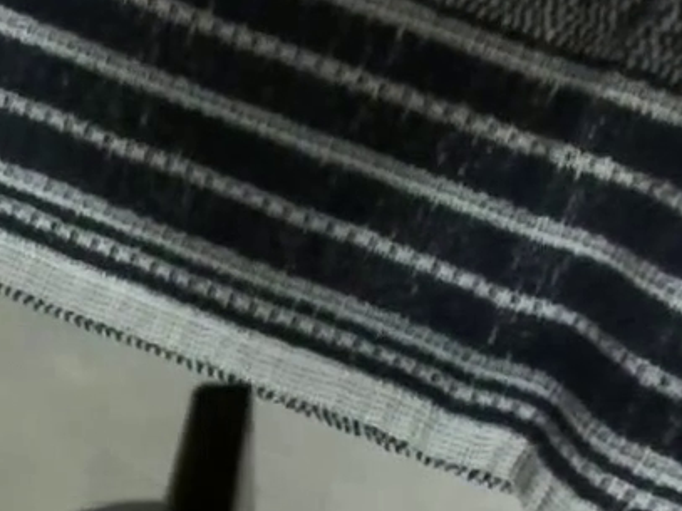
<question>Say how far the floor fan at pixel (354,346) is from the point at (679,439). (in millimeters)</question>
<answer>This photo doesn't show any floor fan.</answer>
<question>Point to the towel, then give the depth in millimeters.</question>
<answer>(329,183), 342 mm</answer>
